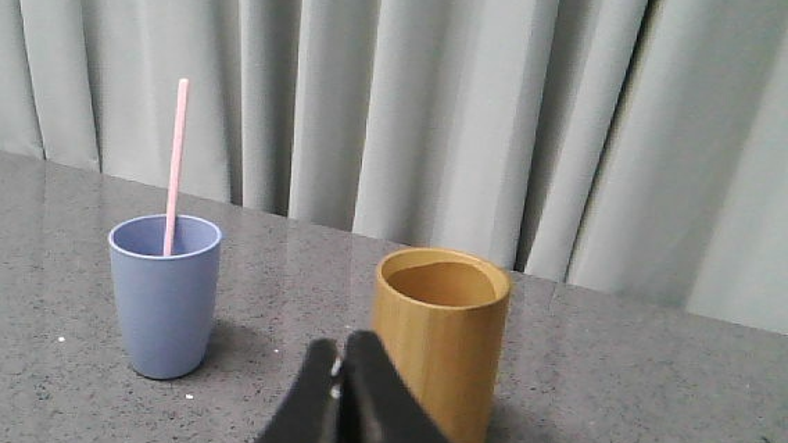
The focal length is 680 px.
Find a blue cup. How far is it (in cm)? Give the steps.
Location: (167, 296)
Opposite edges: (115, 296), (214, 296)
Size in the image = 214 − 115 = 99 px
Real size ≈ 6.7 cm
Depth = focal length × real size / size in the image = 680 × 6.7 / 99 = 46.0 cm
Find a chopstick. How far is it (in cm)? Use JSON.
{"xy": [175, 153], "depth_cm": 52.2}
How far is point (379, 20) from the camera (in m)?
0.715
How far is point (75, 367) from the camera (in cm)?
50.7
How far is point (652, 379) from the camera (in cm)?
55.5
